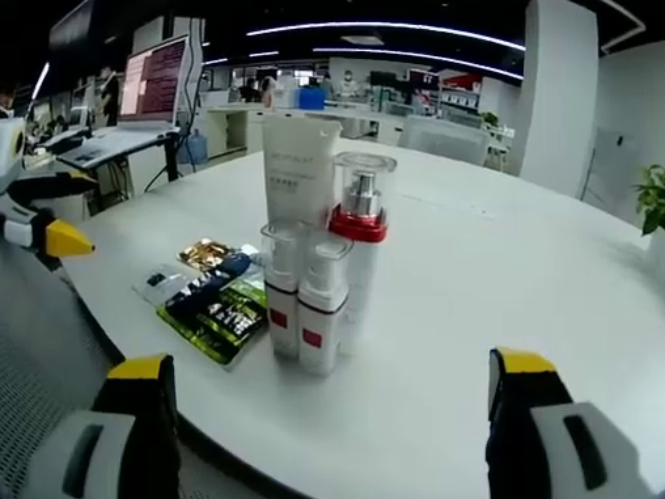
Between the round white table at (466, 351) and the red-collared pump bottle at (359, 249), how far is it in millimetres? approx. 165 millimeters
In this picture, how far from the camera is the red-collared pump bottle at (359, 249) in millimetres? approx. 172 millimeters
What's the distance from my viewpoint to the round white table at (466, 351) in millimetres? approx. 235 millimeters
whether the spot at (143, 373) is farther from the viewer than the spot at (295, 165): no
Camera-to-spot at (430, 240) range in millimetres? approx. 420 millimeters
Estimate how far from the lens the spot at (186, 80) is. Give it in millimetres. approx. 490 millimeters
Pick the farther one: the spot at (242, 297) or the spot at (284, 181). the spot at (242, 297)
